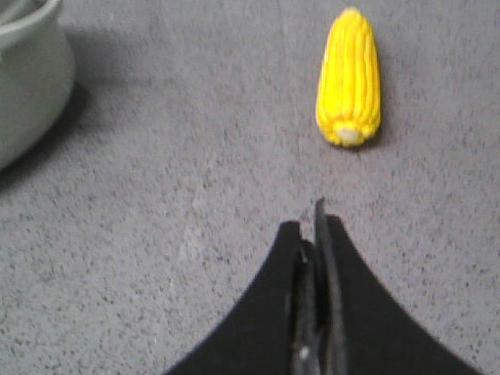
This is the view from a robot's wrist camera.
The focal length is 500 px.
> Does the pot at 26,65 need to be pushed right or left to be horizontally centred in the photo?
Right
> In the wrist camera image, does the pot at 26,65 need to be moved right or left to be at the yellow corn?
Right
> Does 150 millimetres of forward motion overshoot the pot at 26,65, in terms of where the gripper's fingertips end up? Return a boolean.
False
